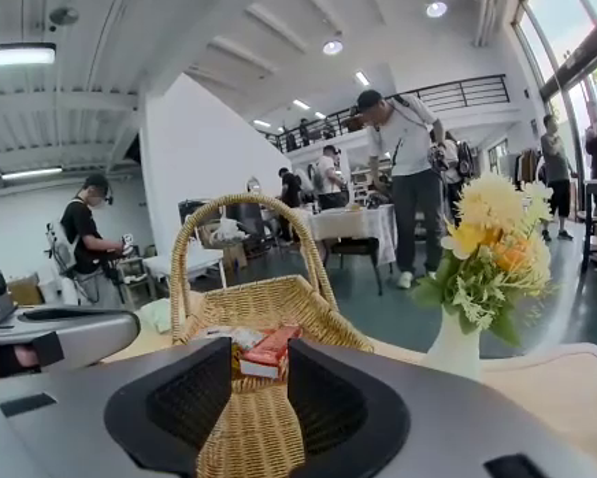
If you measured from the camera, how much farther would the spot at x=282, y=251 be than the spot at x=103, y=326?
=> Approximately 330 cm
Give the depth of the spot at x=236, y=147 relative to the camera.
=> Approximately 332 cm
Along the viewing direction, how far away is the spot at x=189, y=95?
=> Approximately 236 cm
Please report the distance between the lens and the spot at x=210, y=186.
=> Approximately 263 cm
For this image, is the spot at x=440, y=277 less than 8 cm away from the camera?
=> No
